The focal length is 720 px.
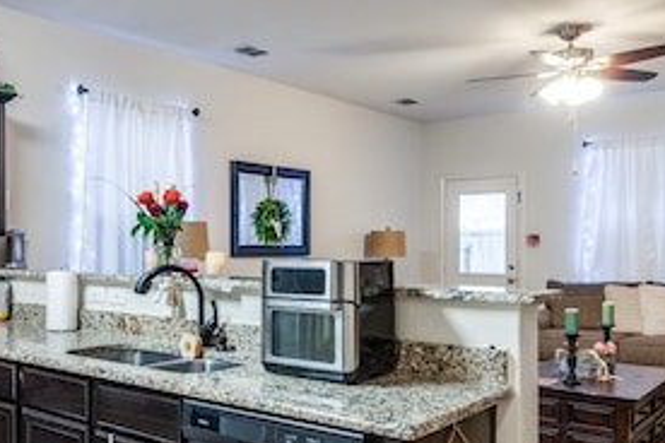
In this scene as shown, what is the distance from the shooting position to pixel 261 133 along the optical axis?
6307mm

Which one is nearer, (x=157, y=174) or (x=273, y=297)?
(x=273, y=297)

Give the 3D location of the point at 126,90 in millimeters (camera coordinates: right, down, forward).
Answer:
(-1464, -921, 5015)

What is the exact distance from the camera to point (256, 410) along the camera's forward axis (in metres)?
1.98

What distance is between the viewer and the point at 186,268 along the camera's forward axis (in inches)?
117

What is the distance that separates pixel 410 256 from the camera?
8476mm

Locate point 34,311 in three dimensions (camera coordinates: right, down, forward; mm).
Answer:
(-1582, 476, 3623)

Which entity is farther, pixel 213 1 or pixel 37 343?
pixel 213 1

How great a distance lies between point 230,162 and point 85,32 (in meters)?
1.66

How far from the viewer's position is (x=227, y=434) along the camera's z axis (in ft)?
6.64

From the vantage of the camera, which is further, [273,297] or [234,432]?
[273,297]

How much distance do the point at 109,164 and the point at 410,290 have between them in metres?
2.98

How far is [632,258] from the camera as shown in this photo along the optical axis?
7456mm

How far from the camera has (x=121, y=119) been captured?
4.94m

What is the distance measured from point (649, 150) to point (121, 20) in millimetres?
5164

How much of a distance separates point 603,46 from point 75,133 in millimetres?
3708

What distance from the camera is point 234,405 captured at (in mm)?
2027

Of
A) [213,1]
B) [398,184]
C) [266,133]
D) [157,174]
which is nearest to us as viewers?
[213,1]

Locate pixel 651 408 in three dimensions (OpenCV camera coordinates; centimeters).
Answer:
(184, 112, 458)

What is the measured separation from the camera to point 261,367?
2.54 m

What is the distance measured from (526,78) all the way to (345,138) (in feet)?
5.98

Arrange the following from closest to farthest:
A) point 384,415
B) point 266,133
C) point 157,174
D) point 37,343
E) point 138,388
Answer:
point 384,415, point 138,388, point 37,343, point 157,174, point 266,133

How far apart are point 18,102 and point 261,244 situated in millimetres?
2550
